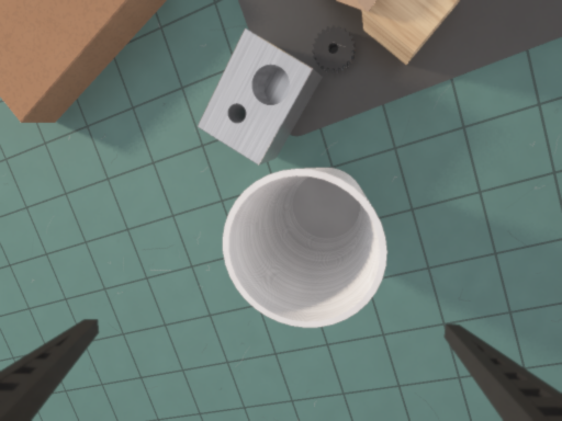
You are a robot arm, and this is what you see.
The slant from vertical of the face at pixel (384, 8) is 90 deg.
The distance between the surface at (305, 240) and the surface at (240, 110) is 99 mm.
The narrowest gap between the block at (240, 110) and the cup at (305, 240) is 17 mm.
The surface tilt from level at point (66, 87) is 90 deg.
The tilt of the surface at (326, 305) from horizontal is 84 deg.
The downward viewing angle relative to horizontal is 72 deg.
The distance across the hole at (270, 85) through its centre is 23 mm.
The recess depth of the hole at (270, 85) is 29 mm.
